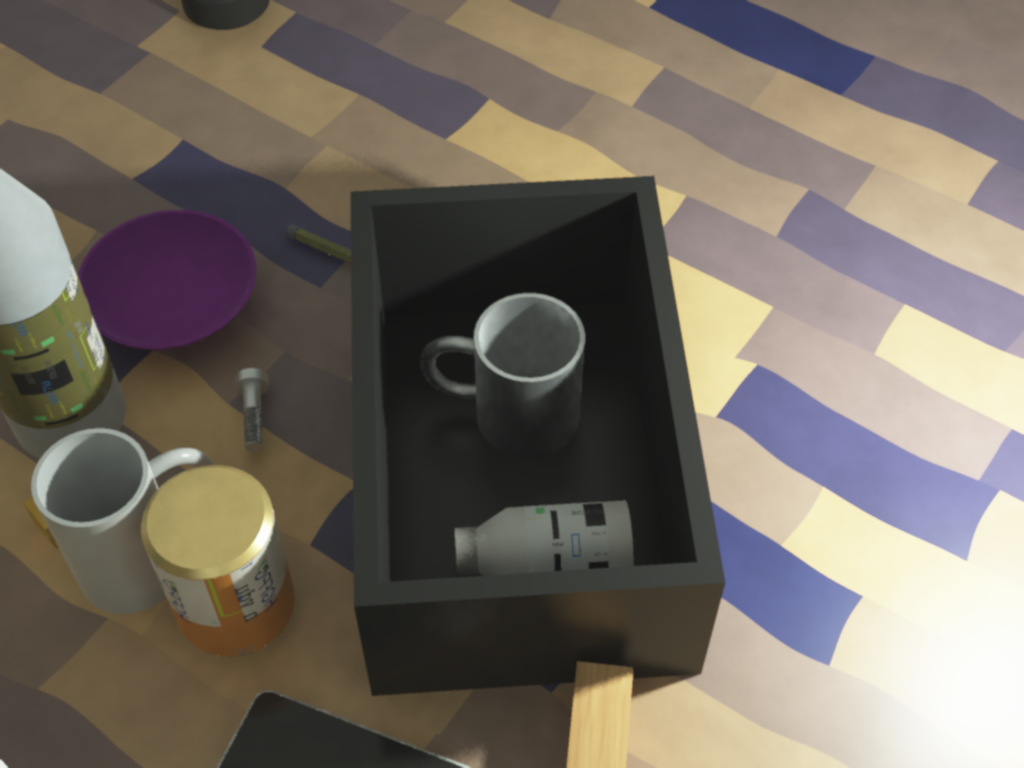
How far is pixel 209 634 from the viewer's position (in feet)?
2.78

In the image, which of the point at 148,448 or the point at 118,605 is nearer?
the point at 118,605

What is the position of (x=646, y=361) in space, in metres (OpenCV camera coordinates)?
(0.088, -0.015, 0.936)

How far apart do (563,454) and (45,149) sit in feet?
1.61

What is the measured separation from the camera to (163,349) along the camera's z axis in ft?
3.21

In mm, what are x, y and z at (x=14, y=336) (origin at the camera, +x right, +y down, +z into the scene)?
(-294, -28, 846)

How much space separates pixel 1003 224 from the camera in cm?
108.0

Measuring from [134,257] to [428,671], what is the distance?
402 mm

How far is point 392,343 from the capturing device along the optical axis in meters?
1.01

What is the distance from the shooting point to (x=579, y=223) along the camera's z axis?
95.9 centimetres

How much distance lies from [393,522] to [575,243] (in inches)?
8.88

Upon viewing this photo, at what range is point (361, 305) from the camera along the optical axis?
2.895ft

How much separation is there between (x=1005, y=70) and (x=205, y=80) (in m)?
0.66

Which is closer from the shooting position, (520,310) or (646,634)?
(646,634)

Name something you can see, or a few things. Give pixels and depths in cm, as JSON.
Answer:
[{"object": "bottle", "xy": [547, 540], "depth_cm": 86.5}, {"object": "bowl", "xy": [168, 279], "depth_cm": 104.4}]

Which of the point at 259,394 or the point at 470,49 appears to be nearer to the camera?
the point at 259,394

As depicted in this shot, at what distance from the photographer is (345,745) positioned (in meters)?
0.84

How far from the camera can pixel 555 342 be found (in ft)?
3.13
